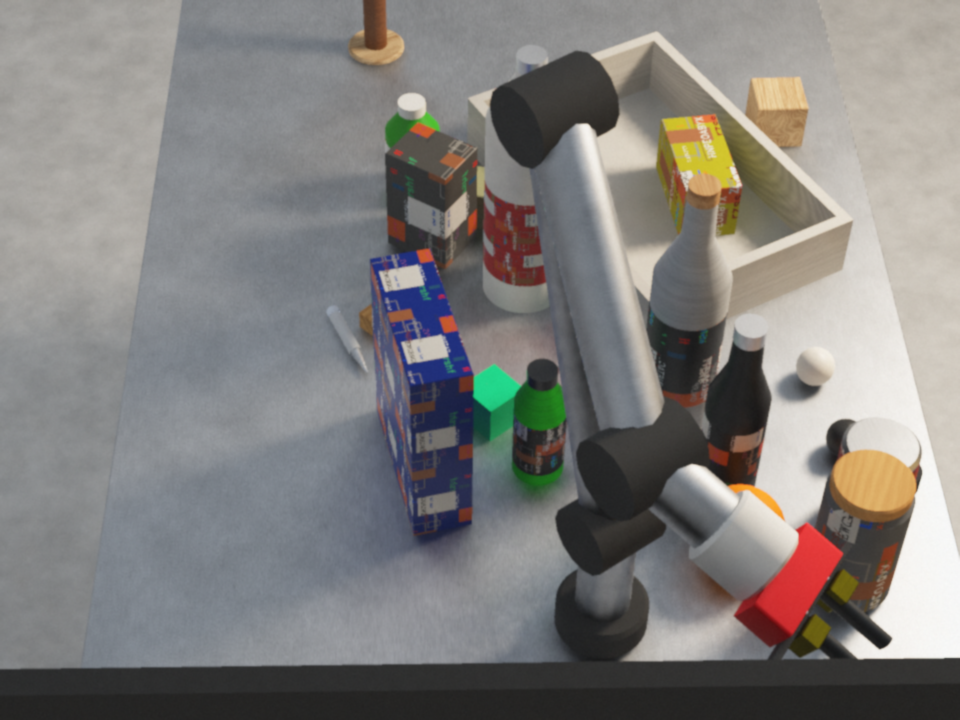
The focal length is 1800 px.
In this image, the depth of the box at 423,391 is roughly 1.6 metres.
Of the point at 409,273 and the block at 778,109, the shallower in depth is the point at 409,273.
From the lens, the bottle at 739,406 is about 1.6 metres away.
